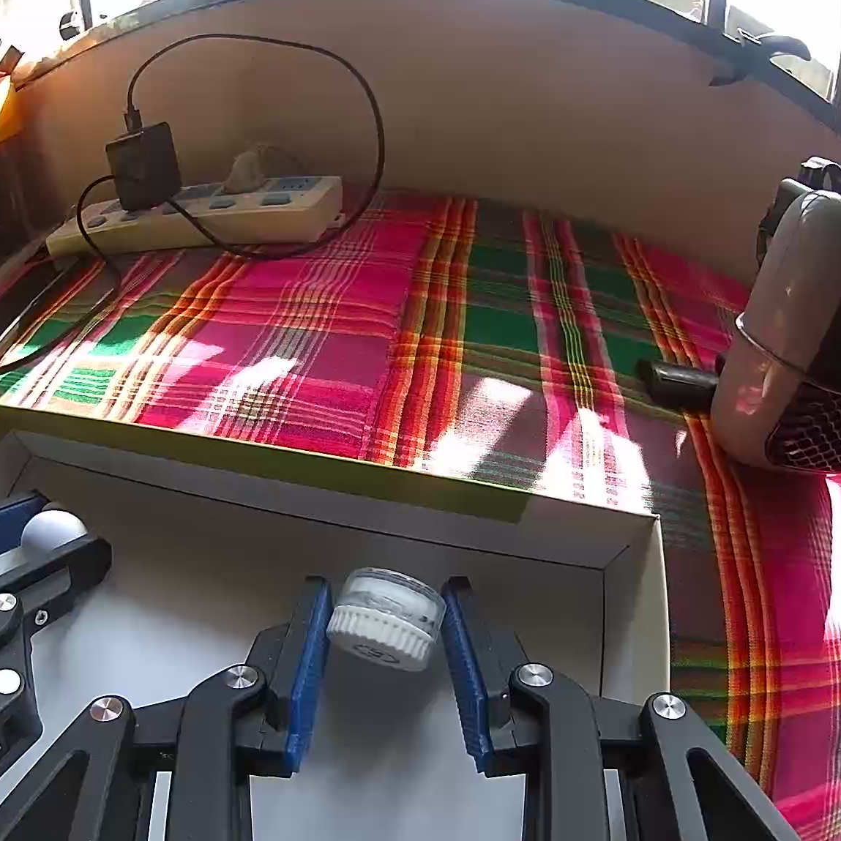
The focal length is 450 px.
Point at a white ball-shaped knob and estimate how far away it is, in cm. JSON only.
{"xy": [53, 527], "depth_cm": 11.7}
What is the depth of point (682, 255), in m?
0.289
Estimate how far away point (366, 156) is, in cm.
30.5
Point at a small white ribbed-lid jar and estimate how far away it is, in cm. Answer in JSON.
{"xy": [386, 619], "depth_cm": 9.9}
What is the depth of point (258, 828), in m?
0.091
